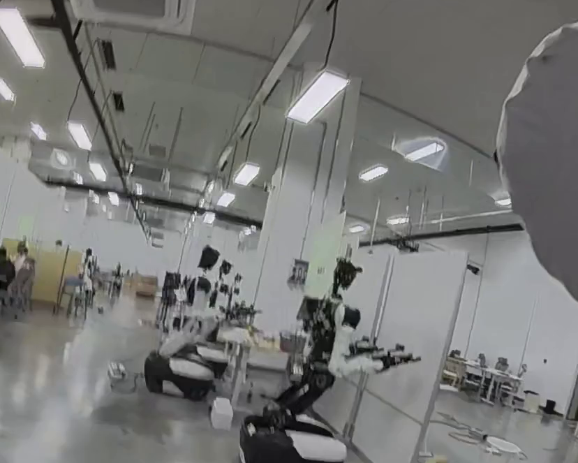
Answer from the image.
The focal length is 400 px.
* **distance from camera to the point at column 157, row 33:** 19.1 feet.
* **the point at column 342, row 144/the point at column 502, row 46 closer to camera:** The point at column 502, row 46.
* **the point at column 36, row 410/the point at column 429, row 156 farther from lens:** The point at column 429, row 156.
